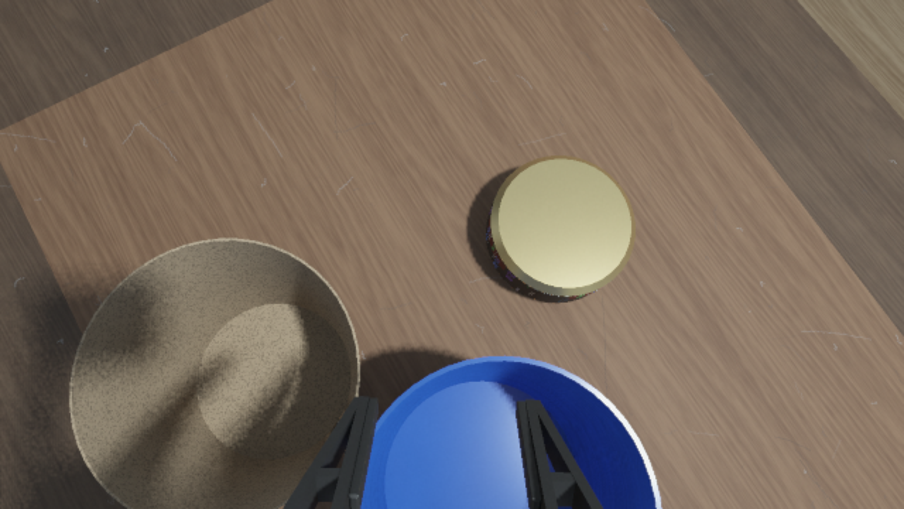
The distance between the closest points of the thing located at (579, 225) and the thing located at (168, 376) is 95 mm.
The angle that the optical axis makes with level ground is 76°.
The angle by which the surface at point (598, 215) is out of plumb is 90°.
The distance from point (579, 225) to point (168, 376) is 238 mm.
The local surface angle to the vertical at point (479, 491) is 90°.
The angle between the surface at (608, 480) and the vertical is 5°.
